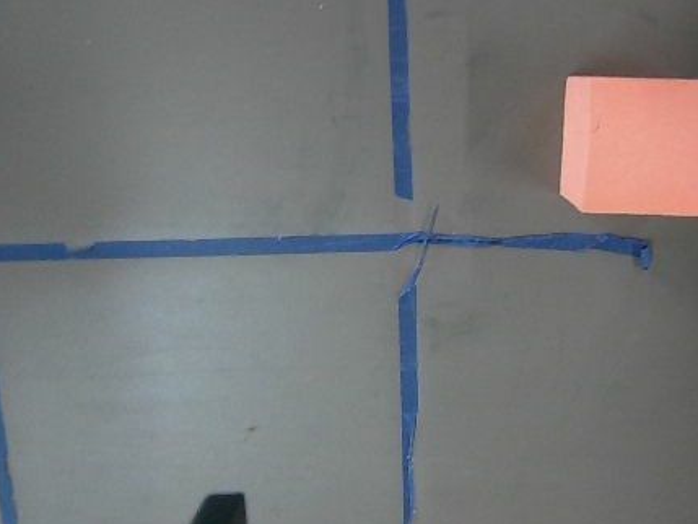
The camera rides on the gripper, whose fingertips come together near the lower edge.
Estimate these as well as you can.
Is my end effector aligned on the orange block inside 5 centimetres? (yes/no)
no
